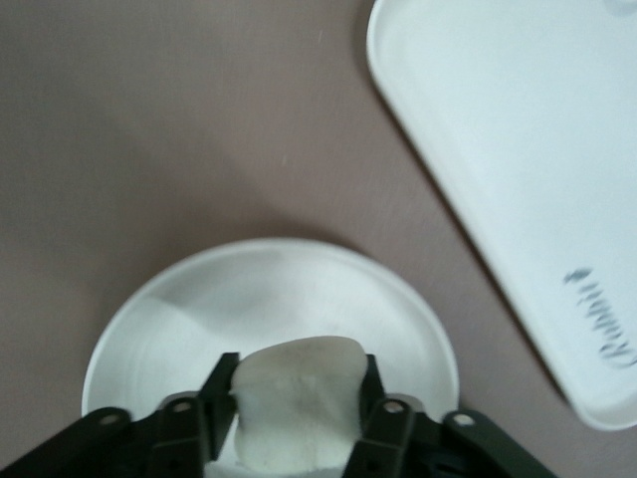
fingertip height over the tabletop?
5.6 centimeters.
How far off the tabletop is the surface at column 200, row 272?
1.6 centimeters.
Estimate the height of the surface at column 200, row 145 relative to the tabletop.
0.0 centimeters.
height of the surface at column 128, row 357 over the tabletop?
1.8 centimeters.
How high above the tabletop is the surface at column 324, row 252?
1.7 centimeters.
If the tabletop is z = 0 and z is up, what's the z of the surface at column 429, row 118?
0.0 centimeters.
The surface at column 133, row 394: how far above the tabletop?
1.6 centimeters.
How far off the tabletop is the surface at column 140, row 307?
2.5 centimeters.
